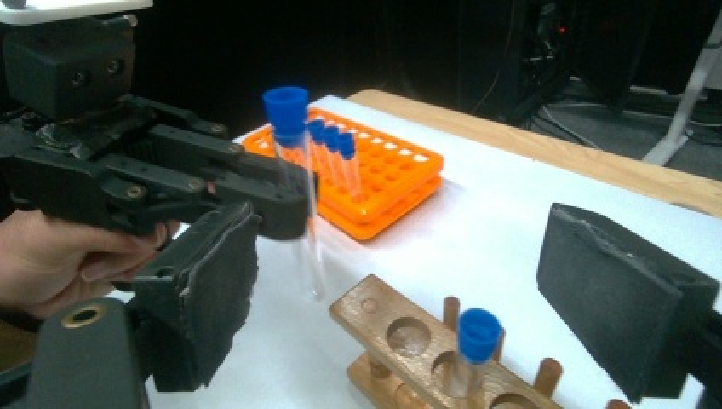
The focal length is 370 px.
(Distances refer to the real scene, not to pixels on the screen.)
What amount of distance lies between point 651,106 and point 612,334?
219.1 cm

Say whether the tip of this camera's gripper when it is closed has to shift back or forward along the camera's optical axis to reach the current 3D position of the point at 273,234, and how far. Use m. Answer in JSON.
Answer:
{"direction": "forward", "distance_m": 0.050}

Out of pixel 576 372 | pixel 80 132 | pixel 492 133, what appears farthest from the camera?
pixel 492 133

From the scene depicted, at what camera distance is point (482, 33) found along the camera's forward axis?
4.632ft

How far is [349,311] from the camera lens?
0.678 feet

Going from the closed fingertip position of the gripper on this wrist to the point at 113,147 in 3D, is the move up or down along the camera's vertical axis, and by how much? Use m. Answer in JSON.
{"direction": "up", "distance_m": 0.032}

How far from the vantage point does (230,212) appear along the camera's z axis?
84mm

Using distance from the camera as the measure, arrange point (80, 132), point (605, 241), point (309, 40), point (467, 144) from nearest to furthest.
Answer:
point (605, 241) → point (80, 132) → point (467, 144) → point (309, 40)

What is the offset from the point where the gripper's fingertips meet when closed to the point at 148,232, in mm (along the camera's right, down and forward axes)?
(-97, 5, 42)

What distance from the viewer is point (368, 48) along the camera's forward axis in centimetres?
165.8

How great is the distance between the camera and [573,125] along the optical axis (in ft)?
5.628

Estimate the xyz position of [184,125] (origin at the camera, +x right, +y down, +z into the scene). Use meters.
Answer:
(-0.092, -0.041, 0.193)

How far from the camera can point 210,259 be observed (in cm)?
7.0

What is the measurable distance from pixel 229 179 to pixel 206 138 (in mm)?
41

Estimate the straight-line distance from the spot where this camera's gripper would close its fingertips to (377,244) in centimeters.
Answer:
25.7

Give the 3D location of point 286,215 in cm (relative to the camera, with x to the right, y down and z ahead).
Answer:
(-3.1, 0.5, 15.5)

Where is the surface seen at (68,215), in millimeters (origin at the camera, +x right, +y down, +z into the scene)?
(-123, 5, 155)

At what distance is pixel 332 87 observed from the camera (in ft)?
5.095

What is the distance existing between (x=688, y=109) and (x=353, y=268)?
5.294 ft

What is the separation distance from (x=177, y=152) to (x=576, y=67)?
2225 millimetres

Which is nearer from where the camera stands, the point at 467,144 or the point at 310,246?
the point at 310,246

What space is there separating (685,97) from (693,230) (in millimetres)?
1398

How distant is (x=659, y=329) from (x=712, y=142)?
1.943 meters

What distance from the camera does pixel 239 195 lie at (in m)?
0.154

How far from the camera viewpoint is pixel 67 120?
15.8 centimetres

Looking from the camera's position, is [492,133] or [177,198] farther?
[492,133]

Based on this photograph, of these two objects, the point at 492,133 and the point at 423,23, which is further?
the point at 423,23
